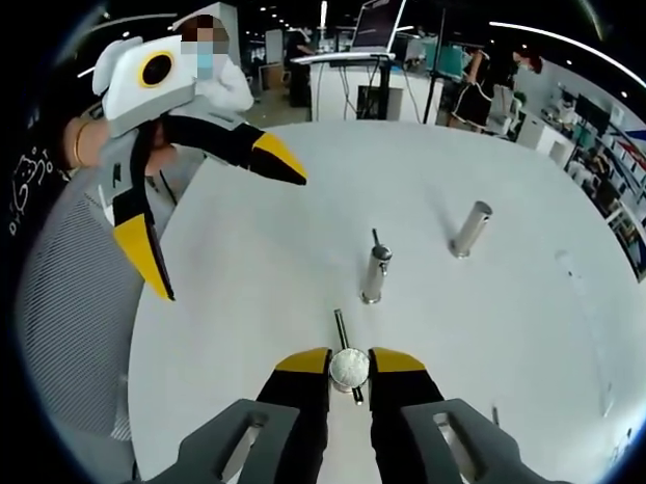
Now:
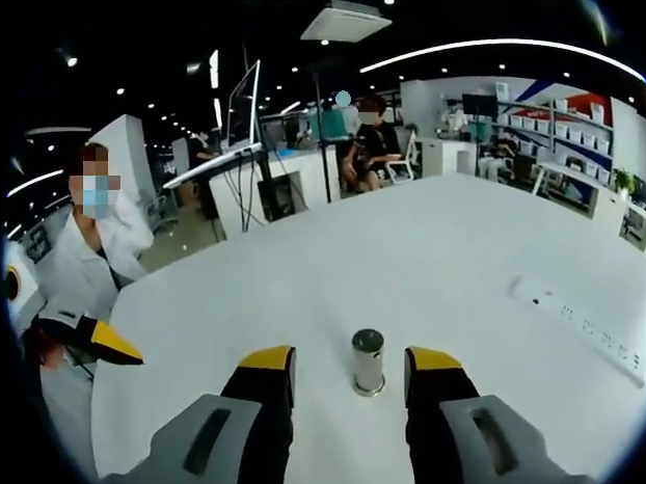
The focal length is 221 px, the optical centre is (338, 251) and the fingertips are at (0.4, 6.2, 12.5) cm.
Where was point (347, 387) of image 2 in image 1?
[445, 246]
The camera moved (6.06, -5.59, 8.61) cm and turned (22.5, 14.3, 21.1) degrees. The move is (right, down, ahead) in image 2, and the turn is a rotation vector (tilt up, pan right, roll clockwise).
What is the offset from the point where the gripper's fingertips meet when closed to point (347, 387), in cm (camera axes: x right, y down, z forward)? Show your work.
Match in image 1: (445, 246)
Lens distortion: too large to triangulate
Depth ≈ 15.5 cm
Right of the camera ≈ 0.7 cm
Down from the camera ≈ 11.1 cm
Offset = (right, down, depth) − fingertips = (0.7, 11.1, 15.5) − (0.4, 6.2, 12.5) = (0.3, 4.9, 3.0) cm
Between the fingers? no
